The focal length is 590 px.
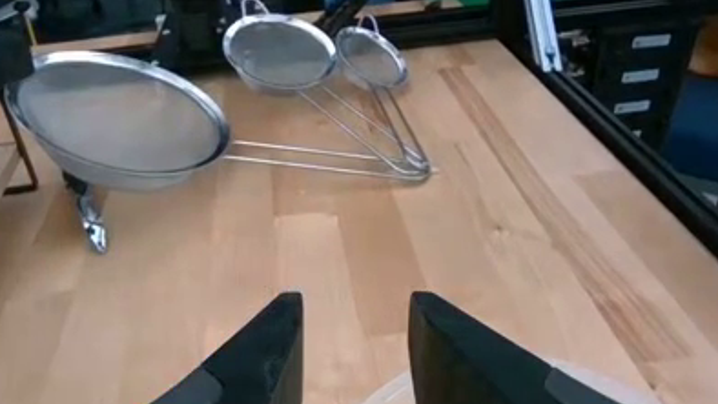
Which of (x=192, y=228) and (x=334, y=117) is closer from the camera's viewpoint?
(x=192, y=228)

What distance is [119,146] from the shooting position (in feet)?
1.532

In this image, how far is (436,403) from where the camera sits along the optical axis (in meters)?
0.090

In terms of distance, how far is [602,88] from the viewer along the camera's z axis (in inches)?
30.73

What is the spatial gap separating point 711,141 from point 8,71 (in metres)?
1.130

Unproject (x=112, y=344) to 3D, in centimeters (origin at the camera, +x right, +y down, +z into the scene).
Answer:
(-15.1, 8.8, 34.6)

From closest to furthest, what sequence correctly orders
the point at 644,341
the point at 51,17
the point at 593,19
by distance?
the point at 644,341
the point at 593,19
the point at 51,17

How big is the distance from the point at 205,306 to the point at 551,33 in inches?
18.96

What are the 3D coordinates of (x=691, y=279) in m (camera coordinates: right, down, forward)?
(0.204, 0.048, 0.385)

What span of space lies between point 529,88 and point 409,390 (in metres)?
0.434

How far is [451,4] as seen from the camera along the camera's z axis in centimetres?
85.0

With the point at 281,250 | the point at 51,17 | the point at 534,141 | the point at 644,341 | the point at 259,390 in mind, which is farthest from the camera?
the point at 51,17

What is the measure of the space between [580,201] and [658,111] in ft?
1.428

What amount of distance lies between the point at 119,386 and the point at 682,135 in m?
1.087

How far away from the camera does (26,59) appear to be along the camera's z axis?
0.311 metres

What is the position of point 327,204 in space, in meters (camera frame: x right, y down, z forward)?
(-0.026, 0.002, 0.462)

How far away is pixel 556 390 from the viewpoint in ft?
0.233

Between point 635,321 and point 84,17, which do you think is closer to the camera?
point 635,321

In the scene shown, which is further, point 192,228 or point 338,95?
point 338,95

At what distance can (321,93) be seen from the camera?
2.057ft

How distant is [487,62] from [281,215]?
34.5cm

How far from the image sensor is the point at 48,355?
1.113ft

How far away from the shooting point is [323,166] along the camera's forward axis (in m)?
0.507
